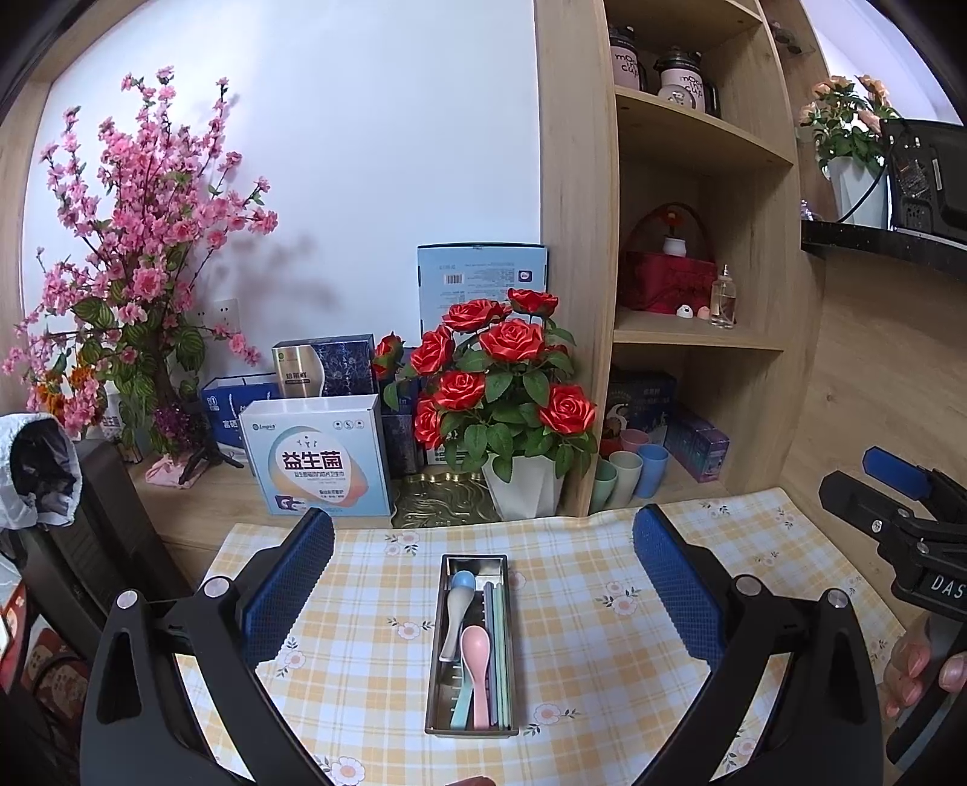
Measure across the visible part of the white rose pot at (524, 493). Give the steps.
Actual size ≈ 13.0 cm
Edge pixels: (489, 492), (562, 483)
Apparent size = √((562 − 489)² + (492 − 483)²) = 74 px
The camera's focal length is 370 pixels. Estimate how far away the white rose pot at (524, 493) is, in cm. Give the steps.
Depth = focal length × actual size ÷ apparent size = 370 × 13.0 ÷ 74 = 65.0 cm
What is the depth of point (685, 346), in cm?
90.0
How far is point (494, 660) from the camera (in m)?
0.38
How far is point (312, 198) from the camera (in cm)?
71.1
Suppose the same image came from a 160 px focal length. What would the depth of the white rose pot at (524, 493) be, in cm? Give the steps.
Depth = focal length × actual size ÷ apparent size = 160 × 13.0 ÷ 74 = 28.1 cm
